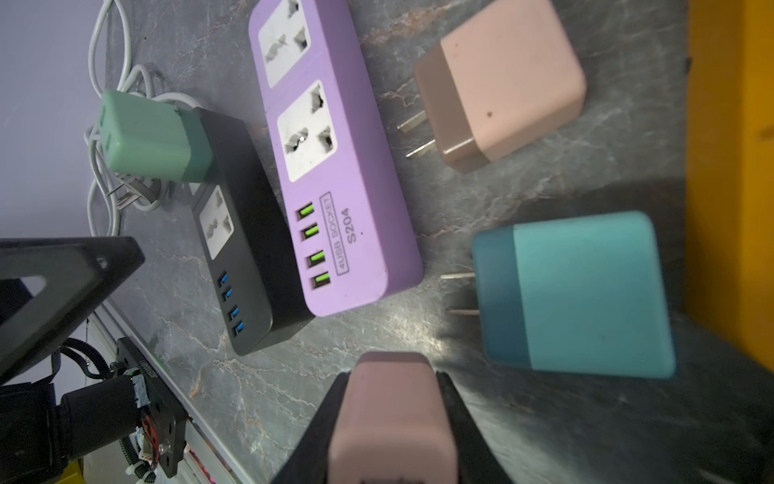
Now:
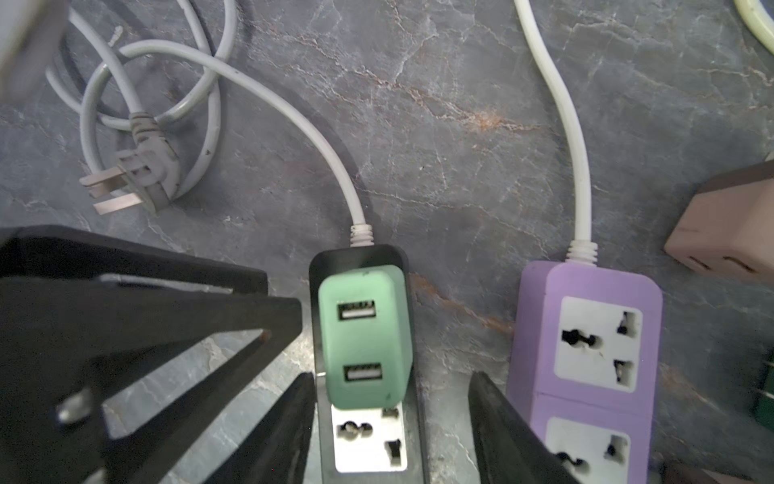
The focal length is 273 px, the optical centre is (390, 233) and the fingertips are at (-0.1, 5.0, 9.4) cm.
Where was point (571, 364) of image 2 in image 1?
[275, 71]
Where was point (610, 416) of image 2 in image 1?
[305, 79]
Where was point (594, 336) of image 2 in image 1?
[281, 37]
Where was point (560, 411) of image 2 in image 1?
[280, 110]
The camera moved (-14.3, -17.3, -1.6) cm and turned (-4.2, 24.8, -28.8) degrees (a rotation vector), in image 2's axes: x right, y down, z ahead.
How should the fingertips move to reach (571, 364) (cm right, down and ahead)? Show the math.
In image 1: (275, 71)
Lens distortion: small
Corrected for the turn = (275, 71) rotated by (4.2, -24.8, 28.8) degrees = (234, -87)
Parallax in y = -87 - 364 = -451 px
Pixels from centre = -87 - 233 = -320 px
Depth = (focal length * move down - pixels from centre * move ahead) / parallax = (273 * (-17.3) - (-320) * (-1.6)) / (-451) = (-4722.9 - 512) / (-451) = -5234.9 / (-451) = 11.6 cm
Right of the camera: about 7.7 cm
Down from the camera: about 5.3 cm
Offset = (right, down, depth) - fingertips = (7.7, 5.3, 11.6) - (-0.1, 5.0, 9.4) = (7.8, 0.3, 2.2) cm
If I closed now, would that point be between the fingertips? no
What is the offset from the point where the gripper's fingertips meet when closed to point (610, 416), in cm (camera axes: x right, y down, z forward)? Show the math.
In image 1: (305, 79)
Lens distortion: small
Corrected for the turn = (305, 79) rotated by (4.2, -24.8, 28.8) degrees = (268, -43)
Parallax in y = -43 - 416 = -459 px
Pixels from centre = -43 - 233 = -276 px
Depth = (focal length * move down - pixels from centre * move ahead) / parallax = (273 * (-17.3) - (-276) * (-1.6)) / (-459) = (-4722.9 - 441.6) / (-459) = -5164.5 / (-459) = 11.3 cm
Right of the camera: about 9.2 cm
Down from the camera: about 7.2 cm
Offset = (right, down, depth) - fingertips = (9.2, 7.2, 11.3) - (-0.1, 5.0, 9.4) = (9.3, 2.2, 1.9) cm
If I closed now, would that point be between the fingertips? no
